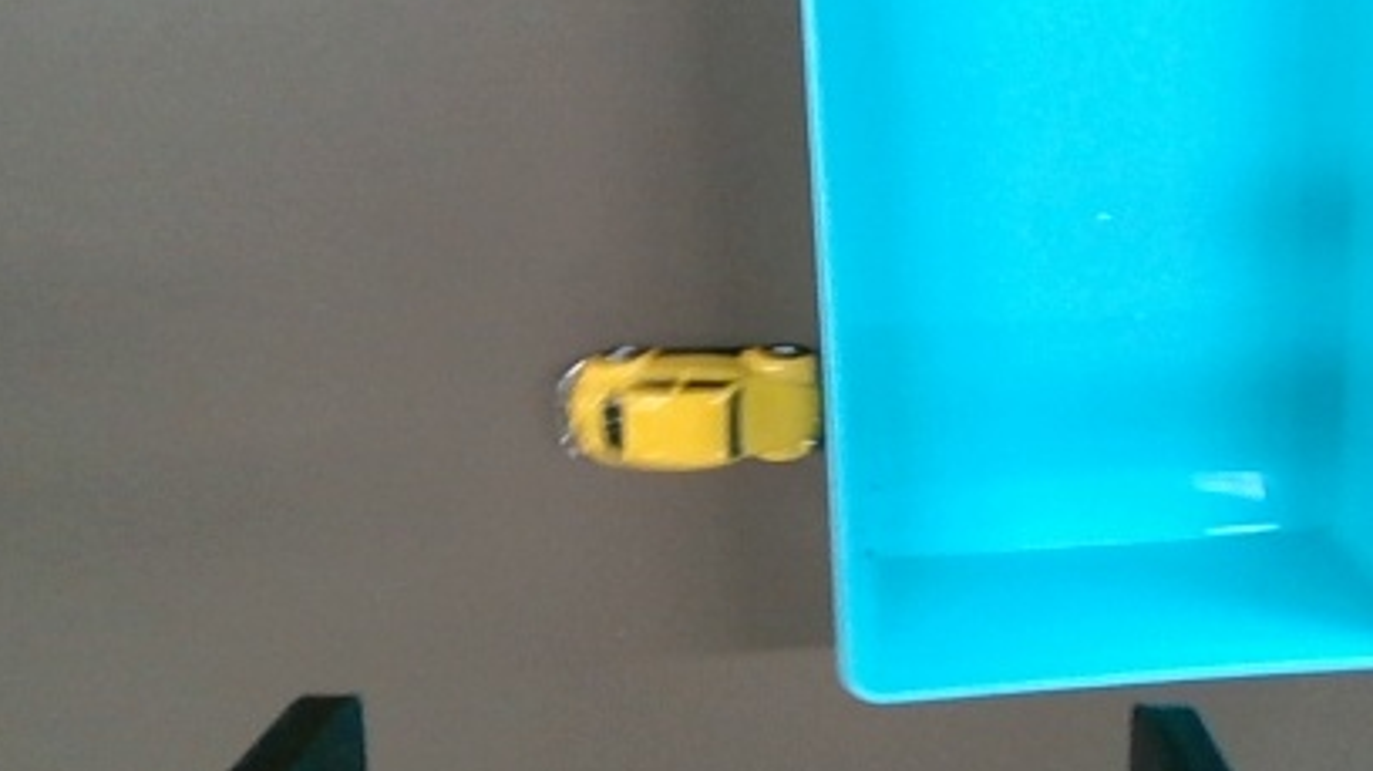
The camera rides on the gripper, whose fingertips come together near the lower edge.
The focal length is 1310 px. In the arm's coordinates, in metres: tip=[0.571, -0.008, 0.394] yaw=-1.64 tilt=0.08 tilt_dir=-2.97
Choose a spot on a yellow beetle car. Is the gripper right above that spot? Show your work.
Yellow beetle car: pixel (641, 409)
Where the gripper would land: (792, 222)
Offset right in the picture ~ -0.061 m
Offset up in the picture ~ -0.069 m
Picture right, in the arm's axes = (cos(yaw), sin(yaw)) = (cos(-1.64), sin(-1.64)) = (-0.069, -0.998)
Picture up, in the arm's axes = (-sin(yaw), cos(yaw)) = (0.998, -0.069)
Move = offset right * picture right + offset up * picture up = -0.061 * (-0.069, -0.998) + (-0.069) * (0.998, -0.069) = (-0.065, 0.066) m
Goal = tip + move = (0.571, -0.008) + (-0.065, 0.066) = (0.506, 0.058) m
Distance to move = sqrt((-0.065)**2 + 0.066**2) = 0.093 m
Lined up (within 0.02 m)? 0.093 >= 0.02, so no
